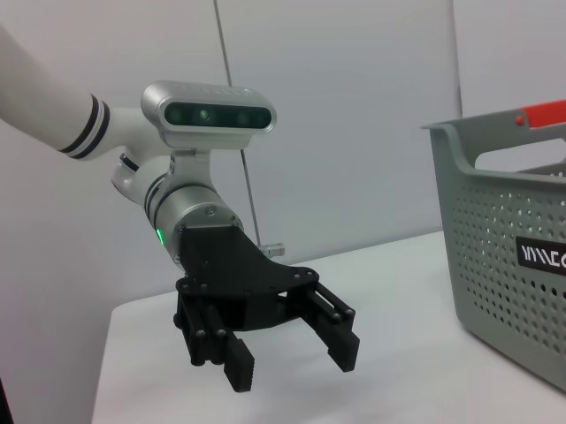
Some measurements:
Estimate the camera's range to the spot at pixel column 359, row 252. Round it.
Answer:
about 33 inches
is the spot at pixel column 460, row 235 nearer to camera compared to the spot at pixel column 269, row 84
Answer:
yes
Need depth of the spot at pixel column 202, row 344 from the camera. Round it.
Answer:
about 13 inches
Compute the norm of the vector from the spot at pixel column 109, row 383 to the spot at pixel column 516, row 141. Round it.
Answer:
about 19 inches
